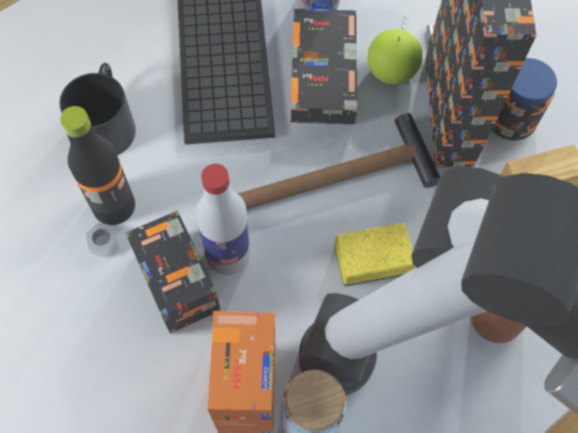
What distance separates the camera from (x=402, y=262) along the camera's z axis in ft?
3.334

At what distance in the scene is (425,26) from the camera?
121.6cm

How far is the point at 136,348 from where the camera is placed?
39.51 inches

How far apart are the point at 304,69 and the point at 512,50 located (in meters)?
0.351

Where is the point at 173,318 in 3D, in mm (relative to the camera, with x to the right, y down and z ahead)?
(-142, 126, 968)

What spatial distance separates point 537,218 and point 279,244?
577 millimetres

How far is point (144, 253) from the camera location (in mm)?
974

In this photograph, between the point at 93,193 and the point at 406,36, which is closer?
the point at 93,193

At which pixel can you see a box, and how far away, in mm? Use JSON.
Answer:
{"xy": [242, 372], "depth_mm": 831}

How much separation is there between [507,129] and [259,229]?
0.376m

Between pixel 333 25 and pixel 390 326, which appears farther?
pixel 333 25

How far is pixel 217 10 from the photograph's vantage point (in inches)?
47.42

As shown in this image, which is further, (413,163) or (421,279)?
(413,163)

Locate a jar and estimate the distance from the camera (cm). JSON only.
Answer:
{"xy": [526, 101], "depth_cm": 104.1}

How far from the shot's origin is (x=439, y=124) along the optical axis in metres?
1.084

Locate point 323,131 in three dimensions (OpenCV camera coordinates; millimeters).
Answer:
(50, -124, 1138)

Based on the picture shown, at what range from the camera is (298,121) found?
1138mm

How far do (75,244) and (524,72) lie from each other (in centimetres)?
64.7

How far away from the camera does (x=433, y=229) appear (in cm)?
63.8
